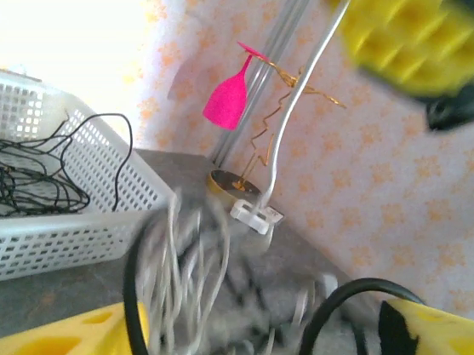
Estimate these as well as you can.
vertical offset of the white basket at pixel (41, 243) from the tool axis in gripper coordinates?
Move 10.3 cm down.
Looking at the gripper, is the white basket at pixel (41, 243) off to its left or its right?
Left, judging by the image.
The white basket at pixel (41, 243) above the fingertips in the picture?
Yes.
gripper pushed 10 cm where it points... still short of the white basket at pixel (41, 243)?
yes
